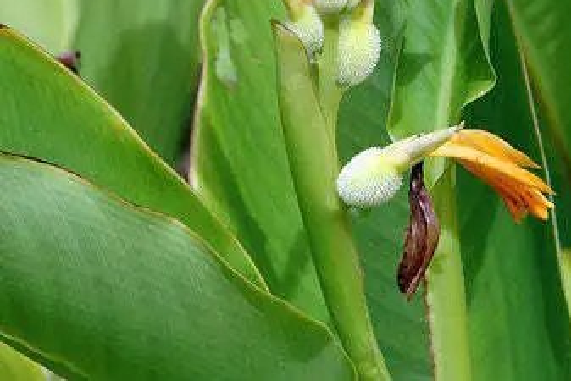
The tubular flower near (463, 149) has a depth from the camera of 24 inches.
Between the withered brown petal near (417, 236) and the broad green leaf near (146, 11), the one more in the foreground is the withered brown petal.
Weighing point (83, 138) against point (222, 168) for camera distance, the nearer is point (83, 138).
